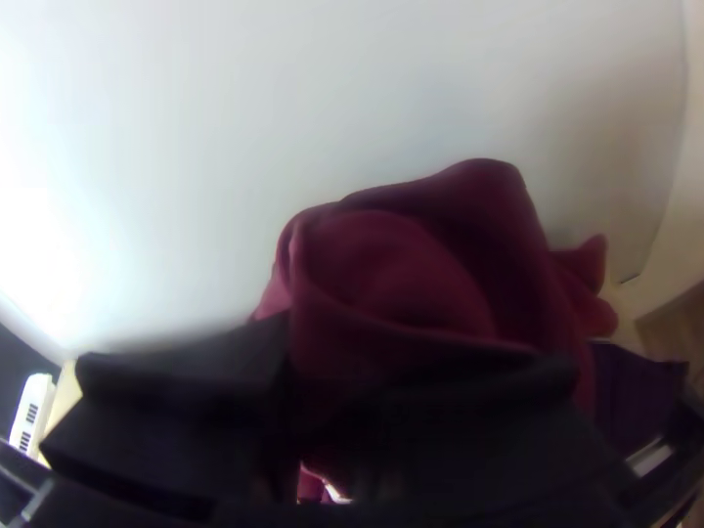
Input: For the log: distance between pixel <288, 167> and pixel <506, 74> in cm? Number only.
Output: 28.0
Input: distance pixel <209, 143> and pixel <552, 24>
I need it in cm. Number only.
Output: 42.8
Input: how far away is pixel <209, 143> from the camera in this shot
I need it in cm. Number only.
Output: 35.5
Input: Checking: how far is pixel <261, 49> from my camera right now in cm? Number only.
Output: 27.7
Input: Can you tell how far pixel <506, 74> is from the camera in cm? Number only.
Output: 30.0
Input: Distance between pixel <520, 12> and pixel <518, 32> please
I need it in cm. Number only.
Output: 2.4
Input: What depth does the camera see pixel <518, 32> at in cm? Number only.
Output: 26.3
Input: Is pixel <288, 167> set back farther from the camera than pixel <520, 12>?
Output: Yep.
